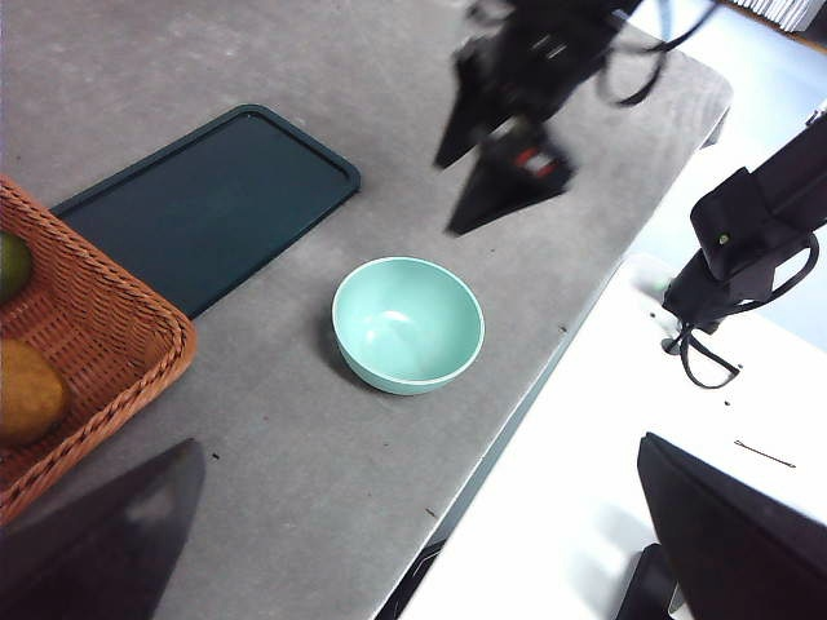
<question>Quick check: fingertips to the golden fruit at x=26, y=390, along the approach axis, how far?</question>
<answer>21.9 centimetres</answer>
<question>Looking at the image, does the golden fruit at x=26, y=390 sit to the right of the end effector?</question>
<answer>No</answer>
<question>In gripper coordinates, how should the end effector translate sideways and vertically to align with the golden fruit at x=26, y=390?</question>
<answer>24.7 centimetres to the left / 10.3 centimetres down</answer>
